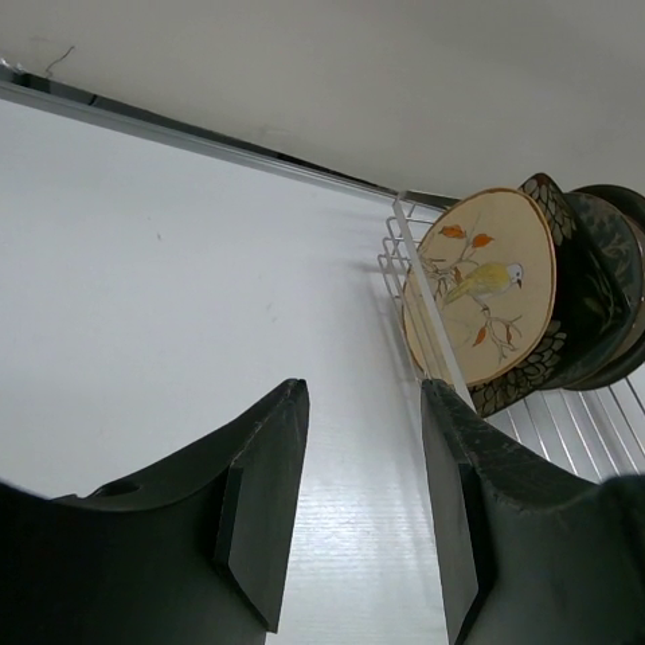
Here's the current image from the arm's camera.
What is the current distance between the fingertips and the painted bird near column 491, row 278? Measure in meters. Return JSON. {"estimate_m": 0.381}
